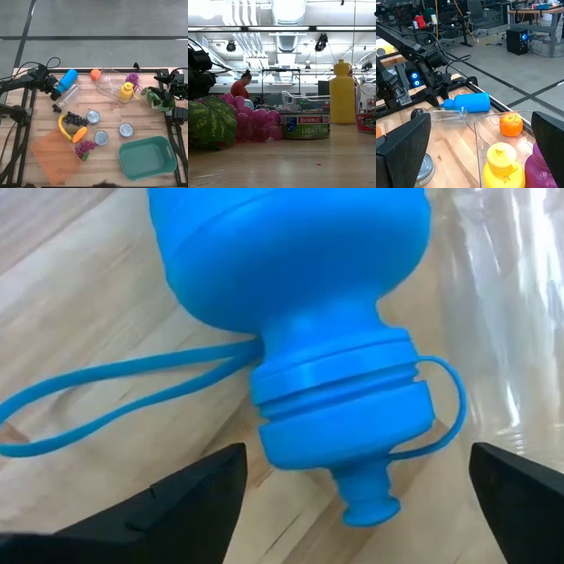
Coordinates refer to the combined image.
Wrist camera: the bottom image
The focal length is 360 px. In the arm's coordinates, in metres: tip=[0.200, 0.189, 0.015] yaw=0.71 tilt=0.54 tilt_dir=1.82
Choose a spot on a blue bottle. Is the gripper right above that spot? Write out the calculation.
Blue bottle: at (304, 322)
Going straight down, the gripper lands at: (362, 456)
Error right in the image ≈ -0.024 m
Error up in the image ≈ 0.031 m
Image right, in the arm's axes = (cos(yaw), sin(yaw)) = (cos(0.71), sin(0.71)) = (0.758, 0.652)
Image up, in the arm's axes = (-sin(yaw), cos(yaw)) = (-0.652, 0.758)
Move = error right · image right + error up · image up = -0.024 · (0.758, 0.652) + 0.031 · (-0.652, 0.758) = (-0.038, 0.008) m
Goal = tip + move = (0.200, 0.189) + (-0.038, 0.008) = (0.162, 0.197) m
Length of the move = √((-0.038)² + 0.008²) = 0.039 m
Lined up (within 0.02 m)? 0.039 ≥ 0.02, so no
